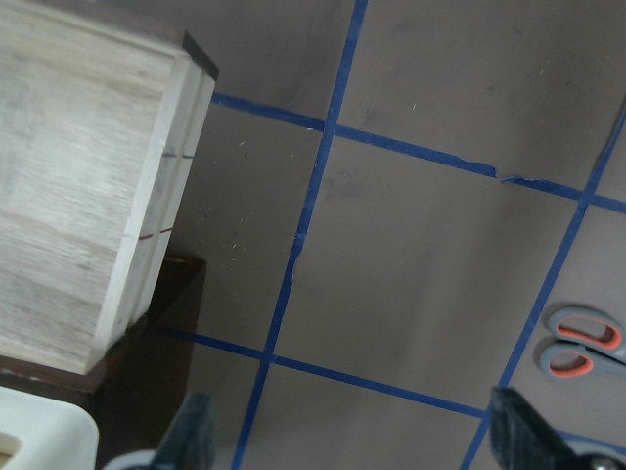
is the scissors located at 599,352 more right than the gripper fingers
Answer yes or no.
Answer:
yes
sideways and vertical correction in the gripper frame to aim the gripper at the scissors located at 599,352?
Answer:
right by 263 millimetres; down by 85 millimetres
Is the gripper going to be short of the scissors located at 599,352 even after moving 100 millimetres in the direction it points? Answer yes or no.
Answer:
yes
